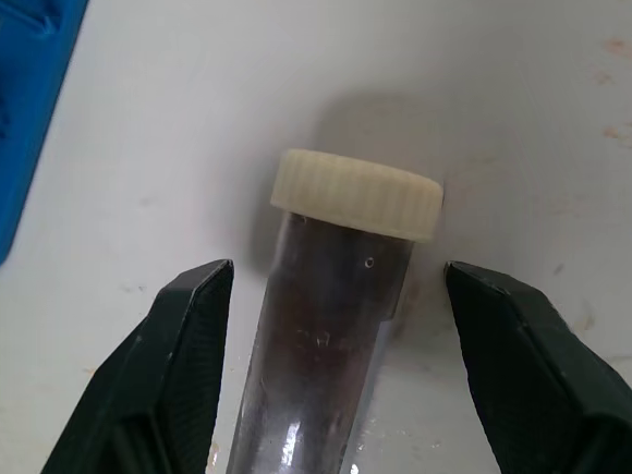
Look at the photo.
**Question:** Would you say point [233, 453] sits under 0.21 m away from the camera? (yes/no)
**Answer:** Yes.

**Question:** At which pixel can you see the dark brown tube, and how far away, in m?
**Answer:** [326, 341], 0.089 m

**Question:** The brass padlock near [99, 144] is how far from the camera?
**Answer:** Can't see any brass padlock.

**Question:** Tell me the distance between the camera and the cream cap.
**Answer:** 0.083 m.

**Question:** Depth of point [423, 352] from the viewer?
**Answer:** 0.102 m.

